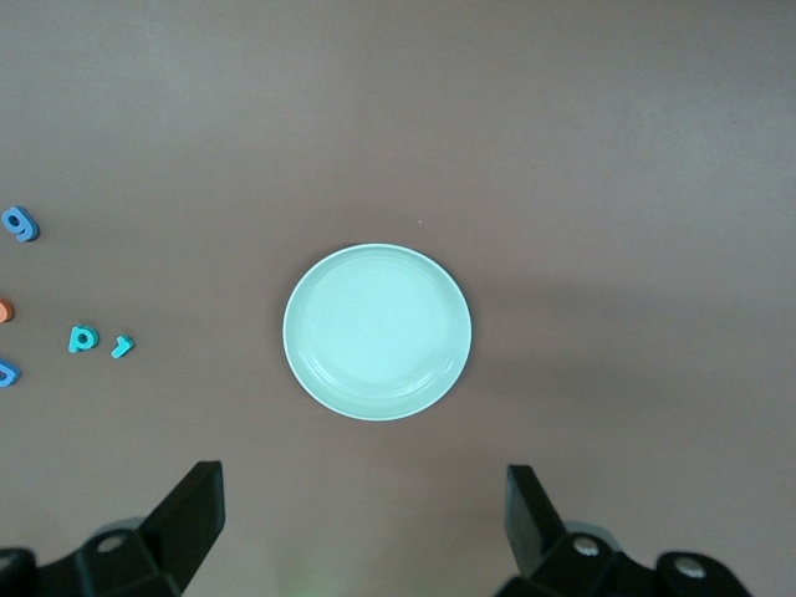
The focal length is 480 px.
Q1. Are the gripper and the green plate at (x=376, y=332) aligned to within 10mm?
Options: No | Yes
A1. No

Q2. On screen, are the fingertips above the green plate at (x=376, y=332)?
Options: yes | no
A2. no

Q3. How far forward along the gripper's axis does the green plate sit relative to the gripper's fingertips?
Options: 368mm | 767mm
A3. 368mm

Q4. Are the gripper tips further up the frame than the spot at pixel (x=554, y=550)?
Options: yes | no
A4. yes

